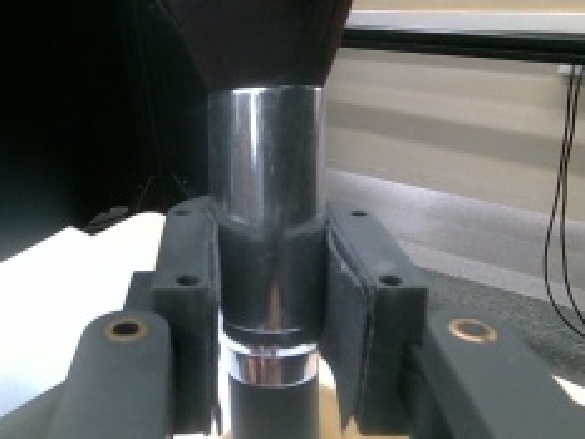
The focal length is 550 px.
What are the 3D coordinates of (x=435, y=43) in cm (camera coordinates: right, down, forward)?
(24.1, -30.2, 96.8)

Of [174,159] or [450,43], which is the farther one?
[174,159]

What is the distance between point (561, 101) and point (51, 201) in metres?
1.25

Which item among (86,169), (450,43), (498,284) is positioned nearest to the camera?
(450,43)

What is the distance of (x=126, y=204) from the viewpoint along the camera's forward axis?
1627 millimetres

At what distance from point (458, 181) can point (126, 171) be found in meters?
0.94

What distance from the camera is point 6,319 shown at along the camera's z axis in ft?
1.42

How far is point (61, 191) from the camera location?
1.42 meters

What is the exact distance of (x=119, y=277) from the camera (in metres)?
0.48

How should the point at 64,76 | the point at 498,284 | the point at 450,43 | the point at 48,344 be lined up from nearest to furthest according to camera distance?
the point at 48,344 → the point at 450,43 → the point at 64,76 → the point at 498,284

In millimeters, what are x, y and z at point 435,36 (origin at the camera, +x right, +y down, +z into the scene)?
(239, -313, 962)

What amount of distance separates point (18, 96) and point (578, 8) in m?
1.23

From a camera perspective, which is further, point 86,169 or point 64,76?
point 86,169

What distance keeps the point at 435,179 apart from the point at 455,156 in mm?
87

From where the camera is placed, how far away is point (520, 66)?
4.156ft

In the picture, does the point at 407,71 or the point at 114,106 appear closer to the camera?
the point at 407,71

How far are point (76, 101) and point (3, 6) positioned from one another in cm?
30.4

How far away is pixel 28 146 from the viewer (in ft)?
4.32

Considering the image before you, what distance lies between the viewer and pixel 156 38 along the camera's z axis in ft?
4.55

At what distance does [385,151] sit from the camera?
1555mm

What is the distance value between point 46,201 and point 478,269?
1.20m

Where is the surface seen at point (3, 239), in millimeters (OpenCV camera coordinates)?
(-736, 52, 1307)

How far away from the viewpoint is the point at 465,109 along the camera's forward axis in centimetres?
137.6
